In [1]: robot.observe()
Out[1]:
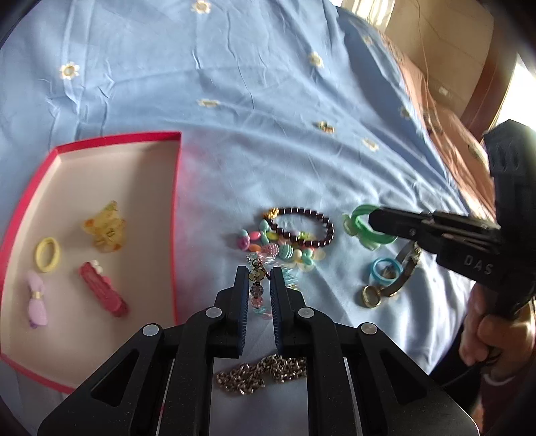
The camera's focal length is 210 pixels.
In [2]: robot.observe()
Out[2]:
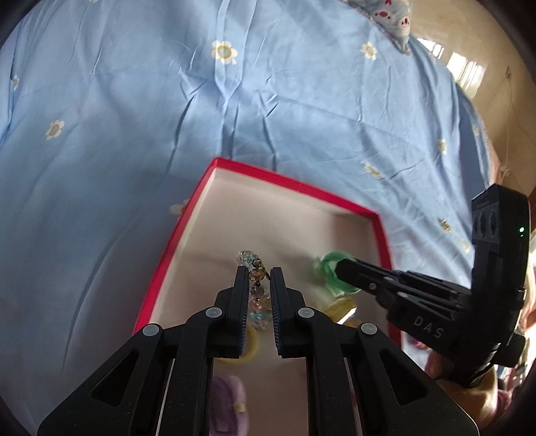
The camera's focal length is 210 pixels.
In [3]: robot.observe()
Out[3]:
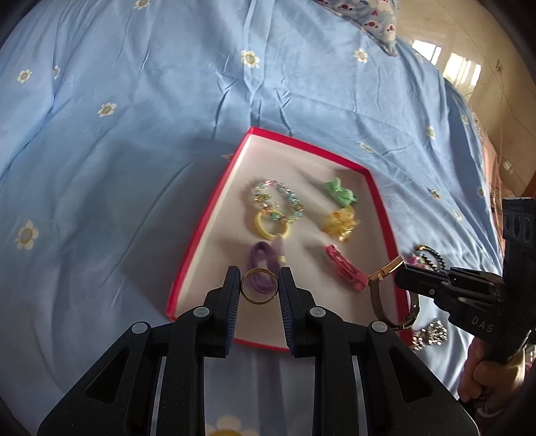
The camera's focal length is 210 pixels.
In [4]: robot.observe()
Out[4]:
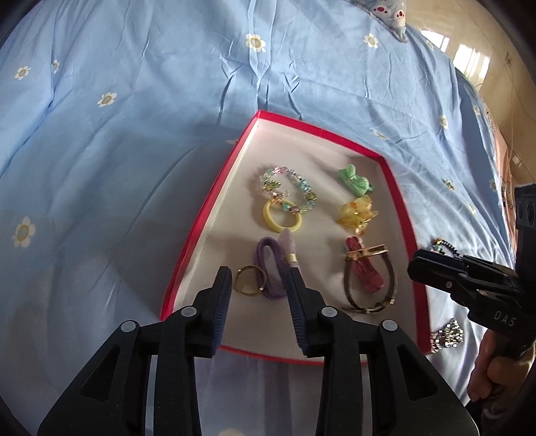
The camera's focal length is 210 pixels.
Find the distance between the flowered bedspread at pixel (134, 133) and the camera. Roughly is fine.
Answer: roughly 244 mm
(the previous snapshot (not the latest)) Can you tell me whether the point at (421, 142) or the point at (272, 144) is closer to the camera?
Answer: the point at (272, 144)
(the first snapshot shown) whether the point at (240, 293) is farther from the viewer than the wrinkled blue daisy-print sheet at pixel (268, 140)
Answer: nope
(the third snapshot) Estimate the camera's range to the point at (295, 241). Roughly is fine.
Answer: roughly 210 mm
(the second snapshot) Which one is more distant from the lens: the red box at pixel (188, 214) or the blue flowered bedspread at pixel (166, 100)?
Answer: the blue flowered bedspread
